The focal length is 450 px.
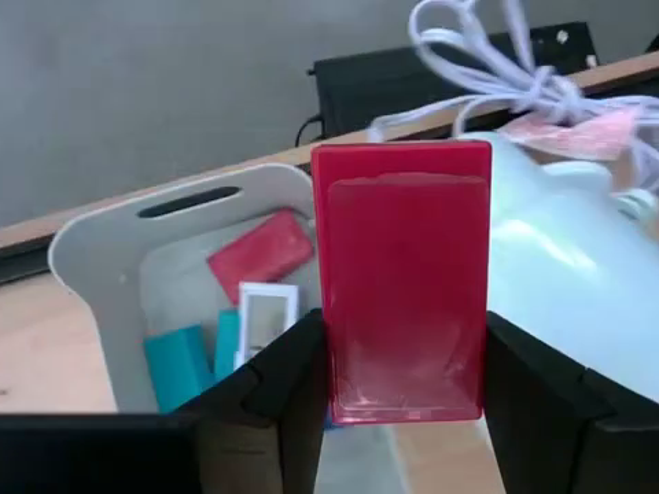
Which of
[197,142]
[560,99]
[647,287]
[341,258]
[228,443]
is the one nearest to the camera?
[228,443]

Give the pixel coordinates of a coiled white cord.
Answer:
(534, 83)

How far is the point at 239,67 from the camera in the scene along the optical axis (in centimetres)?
123.5

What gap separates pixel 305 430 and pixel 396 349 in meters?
0.03

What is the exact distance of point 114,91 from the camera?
48.42 inches

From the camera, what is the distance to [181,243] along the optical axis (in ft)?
1.00

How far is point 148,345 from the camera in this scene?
28.0 centimetres

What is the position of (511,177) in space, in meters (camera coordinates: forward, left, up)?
(0.179, -0.075, 0.029)

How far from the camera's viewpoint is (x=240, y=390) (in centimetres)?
6.6

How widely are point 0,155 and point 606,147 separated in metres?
1.41

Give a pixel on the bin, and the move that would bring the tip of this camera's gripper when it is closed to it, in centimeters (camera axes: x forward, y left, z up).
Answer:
(121, 275), offset (16.8, 14.3, 0.3)

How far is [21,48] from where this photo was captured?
1248 mm

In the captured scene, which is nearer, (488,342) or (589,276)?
(488,342)

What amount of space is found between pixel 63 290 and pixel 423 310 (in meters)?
0.29

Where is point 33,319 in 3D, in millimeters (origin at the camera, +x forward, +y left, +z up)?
(304, 195, -48)

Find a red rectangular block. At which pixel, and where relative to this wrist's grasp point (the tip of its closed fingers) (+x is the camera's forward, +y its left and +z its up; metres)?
(404, 235), offset (-0.024, 0.003, 0.022)

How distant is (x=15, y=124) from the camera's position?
1222mm

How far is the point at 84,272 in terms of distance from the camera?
0.803 feet

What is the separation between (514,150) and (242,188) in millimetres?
143

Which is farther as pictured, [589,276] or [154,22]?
[154,22]
